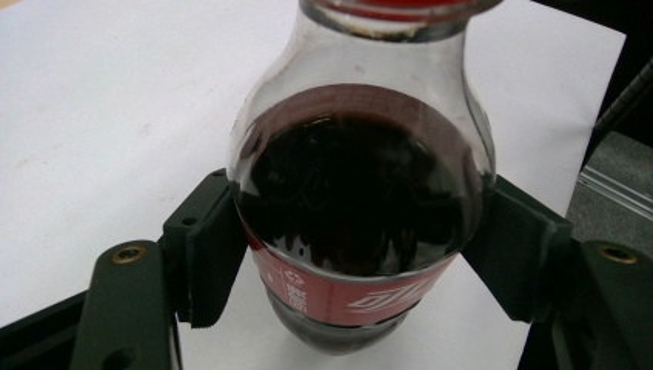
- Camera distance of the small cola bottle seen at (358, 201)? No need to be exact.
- 3 in
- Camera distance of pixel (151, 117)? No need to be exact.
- 10 in
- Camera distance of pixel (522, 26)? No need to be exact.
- 14 in
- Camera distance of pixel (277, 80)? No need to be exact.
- 3 in
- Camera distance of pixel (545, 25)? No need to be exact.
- 14 in
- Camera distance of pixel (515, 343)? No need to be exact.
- 7 in
